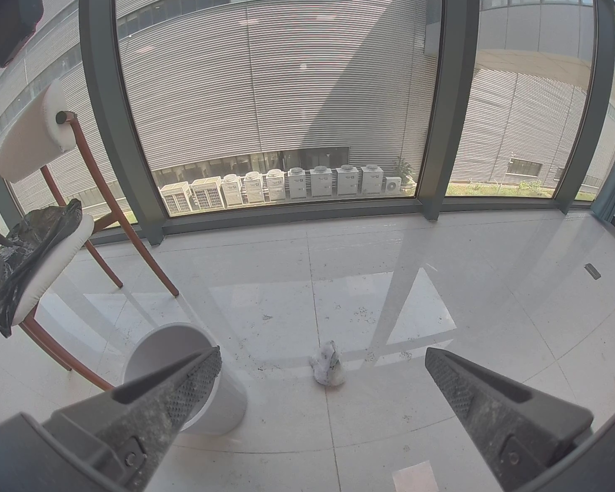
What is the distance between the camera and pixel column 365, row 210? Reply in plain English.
Maybe 103.7 cm.
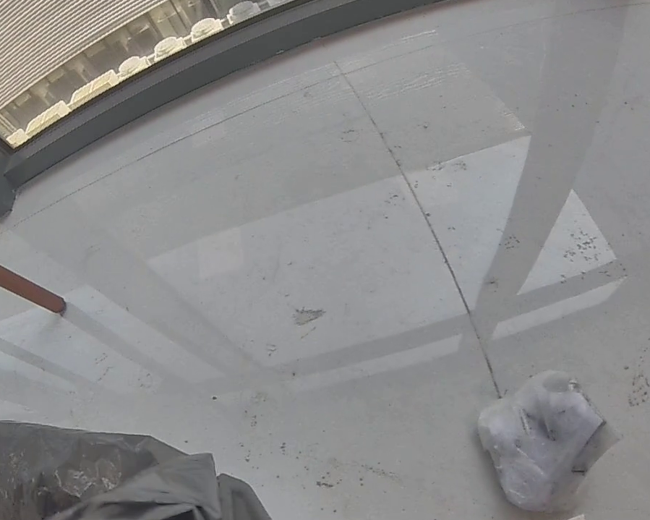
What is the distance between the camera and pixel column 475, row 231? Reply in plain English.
Maybe 42.0 cm.
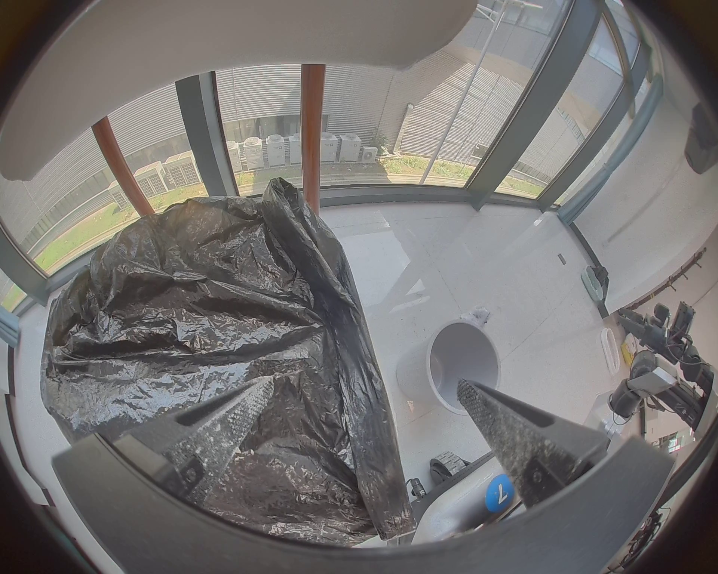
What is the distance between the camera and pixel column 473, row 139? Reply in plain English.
Maybe 80.4 cm.
